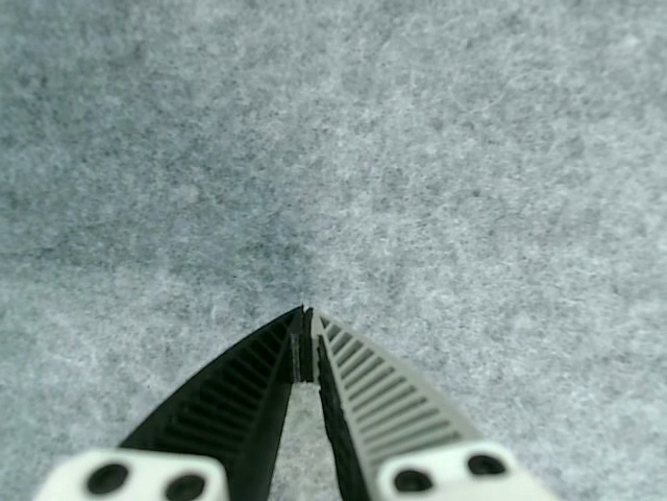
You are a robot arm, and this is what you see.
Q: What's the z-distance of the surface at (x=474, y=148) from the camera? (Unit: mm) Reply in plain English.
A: Its depth is about 130 millimeters.
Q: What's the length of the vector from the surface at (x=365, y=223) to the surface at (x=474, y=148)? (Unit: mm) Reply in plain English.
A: roughly 36 millimeters
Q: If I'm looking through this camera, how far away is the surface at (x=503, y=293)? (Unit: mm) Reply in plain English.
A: About 136 millimeters from the camera.
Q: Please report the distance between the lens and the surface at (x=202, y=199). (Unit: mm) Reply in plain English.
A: I'd estimate 131 millimeters.
